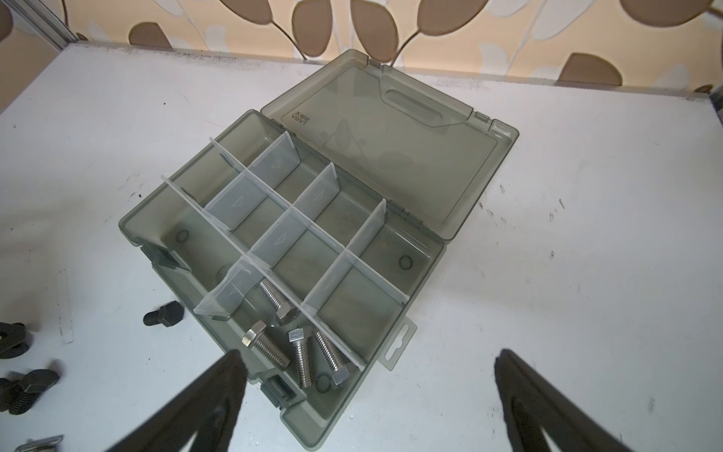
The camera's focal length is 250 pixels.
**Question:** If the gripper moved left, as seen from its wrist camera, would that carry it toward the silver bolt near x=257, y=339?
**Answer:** yes

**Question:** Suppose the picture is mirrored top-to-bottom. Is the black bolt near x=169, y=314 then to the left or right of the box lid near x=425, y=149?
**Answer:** left

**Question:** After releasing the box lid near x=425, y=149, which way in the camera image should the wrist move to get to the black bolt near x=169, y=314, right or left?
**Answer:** left

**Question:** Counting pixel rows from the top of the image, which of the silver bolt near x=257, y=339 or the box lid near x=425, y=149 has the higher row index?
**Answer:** the silver bolt

